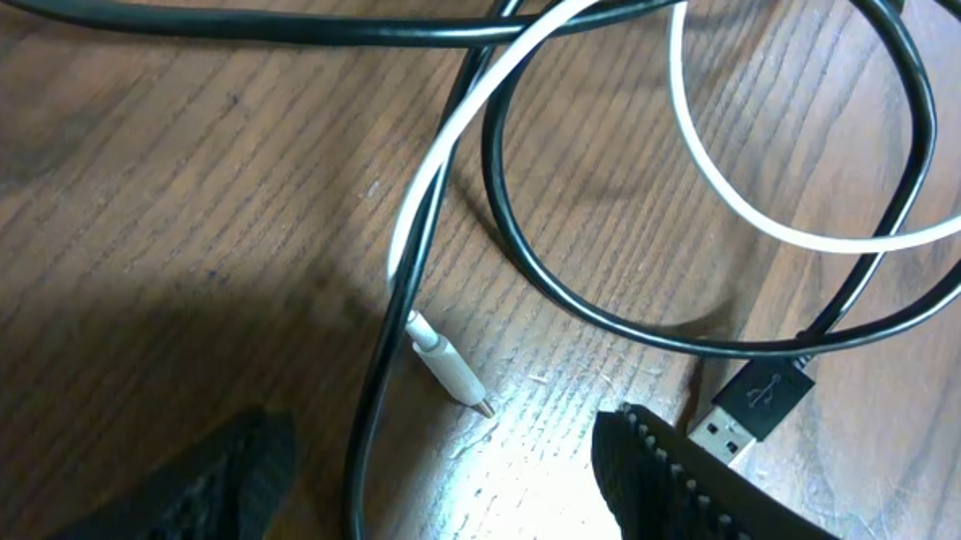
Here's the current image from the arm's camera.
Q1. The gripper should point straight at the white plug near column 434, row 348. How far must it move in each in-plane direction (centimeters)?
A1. left: 0.2 and up: 0.1

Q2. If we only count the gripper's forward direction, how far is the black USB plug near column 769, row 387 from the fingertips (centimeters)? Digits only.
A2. 3.2

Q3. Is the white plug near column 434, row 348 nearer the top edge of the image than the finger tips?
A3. yes

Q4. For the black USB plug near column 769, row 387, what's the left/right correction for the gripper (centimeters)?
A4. right: 8.2

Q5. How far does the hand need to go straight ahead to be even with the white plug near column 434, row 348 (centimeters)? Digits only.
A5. 2.5

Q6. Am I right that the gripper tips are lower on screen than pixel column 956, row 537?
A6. no

